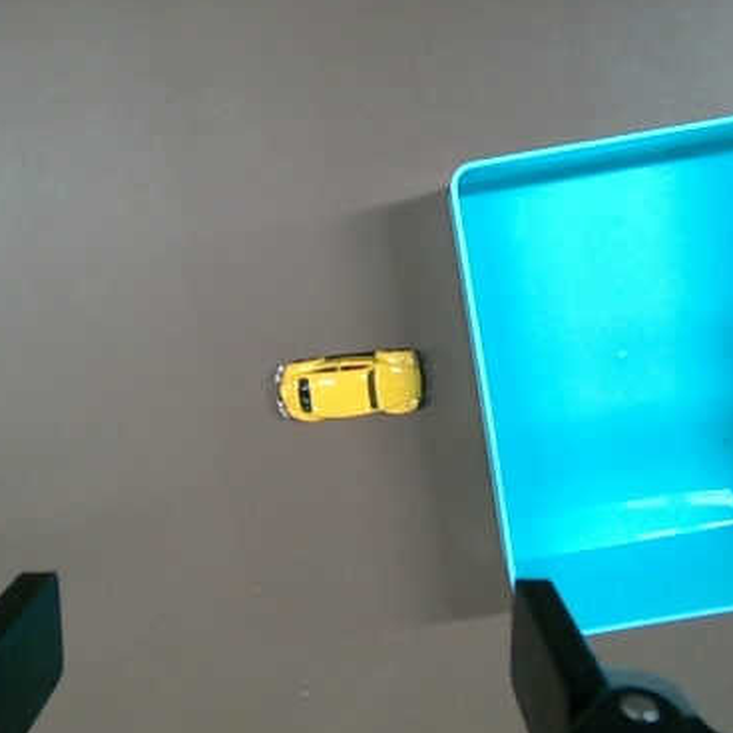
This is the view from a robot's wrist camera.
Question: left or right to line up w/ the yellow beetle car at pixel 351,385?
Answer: right

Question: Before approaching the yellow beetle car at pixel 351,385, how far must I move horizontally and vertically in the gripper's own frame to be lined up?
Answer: 1.9 cm to the right, 3.7 cm down

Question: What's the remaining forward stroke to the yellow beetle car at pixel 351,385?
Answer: 39.2 cm

